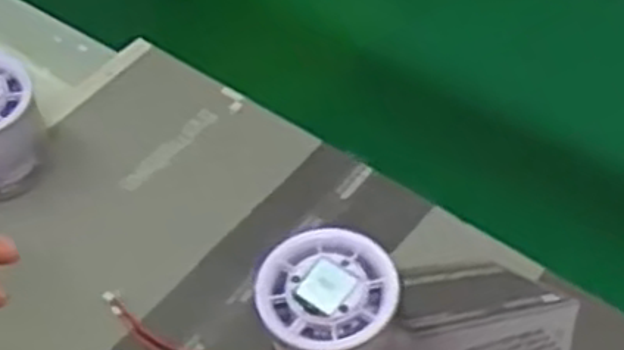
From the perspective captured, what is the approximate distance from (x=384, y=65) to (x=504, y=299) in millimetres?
392

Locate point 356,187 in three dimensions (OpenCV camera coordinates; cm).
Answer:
(2.3, 0.7, 52.9)

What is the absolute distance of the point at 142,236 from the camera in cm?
52.4

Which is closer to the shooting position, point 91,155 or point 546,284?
point 546,284

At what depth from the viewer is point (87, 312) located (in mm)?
489

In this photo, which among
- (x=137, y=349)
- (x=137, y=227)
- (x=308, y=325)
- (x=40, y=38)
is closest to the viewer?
(x=308, y=325)

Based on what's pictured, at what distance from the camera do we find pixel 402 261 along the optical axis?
1.633ft

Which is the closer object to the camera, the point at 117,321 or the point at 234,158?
the point at 117,321

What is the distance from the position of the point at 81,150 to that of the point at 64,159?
1.1cm

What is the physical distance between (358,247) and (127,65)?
0.231 m

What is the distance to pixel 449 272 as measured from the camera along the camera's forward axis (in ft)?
1.624

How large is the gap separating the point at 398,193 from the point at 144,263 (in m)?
0.134

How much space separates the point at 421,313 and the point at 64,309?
0.173 meters

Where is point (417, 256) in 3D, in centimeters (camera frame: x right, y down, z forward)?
(5.2, 4.0, 50.0)

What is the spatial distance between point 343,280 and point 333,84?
481 mm

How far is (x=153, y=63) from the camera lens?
60.1cm

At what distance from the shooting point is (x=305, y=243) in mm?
440

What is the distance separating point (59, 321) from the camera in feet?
1.607

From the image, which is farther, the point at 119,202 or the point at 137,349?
the point at 119,202

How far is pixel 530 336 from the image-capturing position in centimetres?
46.8

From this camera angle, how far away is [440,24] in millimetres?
816

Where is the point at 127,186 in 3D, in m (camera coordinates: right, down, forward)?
(-0.098, 0.006, 0.539)

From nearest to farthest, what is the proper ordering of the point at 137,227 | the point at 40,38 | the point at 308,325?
the point at 308,325
the point at 137,227
the point at 40,38
